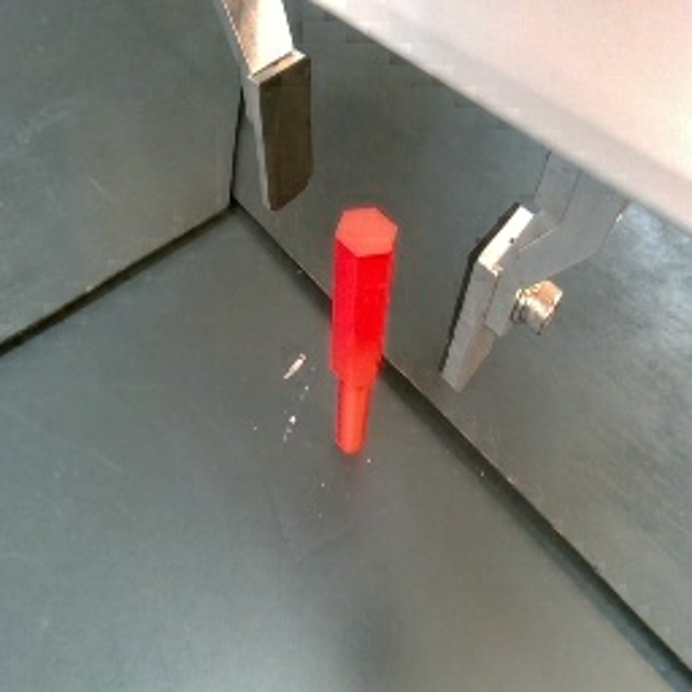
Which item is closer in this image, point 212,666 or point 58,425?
point 212,666

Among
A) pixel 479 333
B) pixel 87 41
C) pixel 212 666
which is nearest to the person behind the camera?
pixel 479 333

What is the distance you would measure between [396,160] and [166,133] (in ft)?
0.53

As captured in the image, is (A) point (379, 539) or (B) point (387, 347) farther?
(B) point (387, 347)

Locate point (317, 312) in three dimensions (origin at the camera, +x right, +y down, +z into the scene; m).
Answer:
(-0.013, -0.018, 0.272)

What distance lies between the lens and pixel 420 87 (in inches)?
9.69

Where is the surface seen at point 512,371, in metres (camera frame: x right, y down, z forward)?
(0.086, 0.008, 0.208)

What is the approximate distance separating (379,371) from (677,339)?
0.14 metres

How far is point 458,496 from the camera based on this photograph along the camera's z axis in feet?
0.69

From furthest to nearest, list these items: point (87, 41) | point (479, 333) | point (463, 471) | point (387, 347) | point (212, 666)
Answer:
point (87, 41) > point (387, 347) > point (463, 471) > point (212, 666) > point (479, 333)

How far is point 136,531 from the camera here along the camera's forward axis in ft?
0.64

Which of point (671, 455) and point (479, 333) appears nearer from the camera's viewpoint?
point (479, 333)

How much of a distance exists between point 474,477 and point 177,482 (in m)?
0.15

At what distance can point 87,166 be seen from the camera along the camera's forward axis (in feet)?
0.87

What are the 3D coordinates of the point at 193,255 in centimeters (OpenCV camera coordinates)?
(-10.1, -4.9, 29.6)

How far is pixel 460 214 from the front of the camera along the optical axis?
0.23 m

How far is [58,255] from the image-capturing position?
25.7cm

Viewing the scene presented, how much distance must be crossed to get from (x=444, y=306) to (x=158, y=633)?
17.7 cm

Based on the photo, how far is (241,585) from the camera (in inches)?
7.32

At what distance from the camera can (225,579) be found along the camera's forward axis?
18.7 centimetres

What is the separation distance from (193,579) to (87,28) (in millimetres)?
258

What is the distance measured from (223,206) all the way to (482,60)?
10.70 inches

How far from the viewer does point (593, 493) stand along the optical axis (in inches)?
7.33
